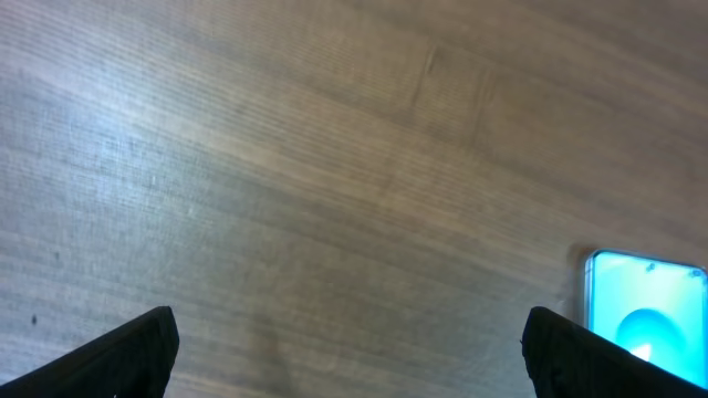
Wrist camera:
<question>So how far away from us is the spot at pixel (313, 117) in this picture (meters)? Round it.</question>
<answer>0.17 meters.</answer>
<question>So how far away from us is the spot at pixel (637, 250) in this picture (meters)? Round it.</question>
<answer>0.19 meters.</answer>
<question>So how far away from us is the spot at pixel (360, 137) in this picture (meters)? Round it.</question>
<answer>0.17 meters.</answer>
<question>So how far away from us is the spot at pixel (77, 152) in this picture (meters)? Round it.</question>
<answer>0.15 meters.</answer>
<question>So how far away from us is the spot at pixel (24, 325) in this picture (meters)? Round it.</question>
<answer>0.14 meters.</answer>
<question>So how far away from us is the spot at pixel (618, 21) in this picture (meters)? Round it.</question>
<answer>0.22 meters.</answer>
